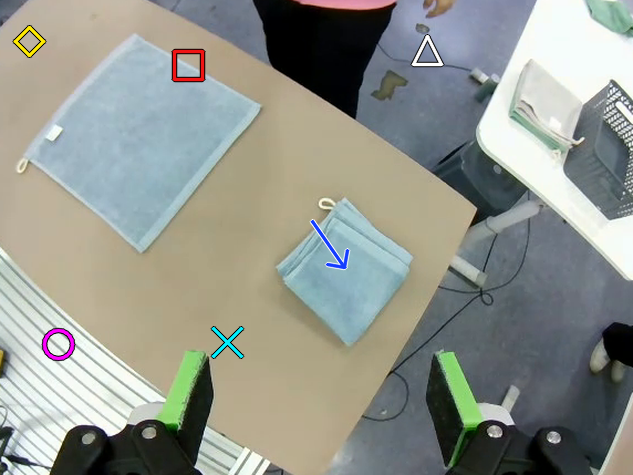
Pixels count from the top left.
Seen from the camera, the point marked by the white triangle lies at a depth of 1.912 m.
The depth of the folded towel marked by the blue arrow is 0.661 m.
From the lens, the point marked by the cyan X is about 0.627 m away.
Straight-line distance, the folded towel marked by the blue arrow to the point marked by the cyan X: 0.230 m.
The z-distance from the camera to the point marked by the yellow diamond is 0.686 m.
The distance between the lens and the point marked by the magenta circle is 0.699 m.
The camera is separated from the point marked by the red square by 0.723 m.
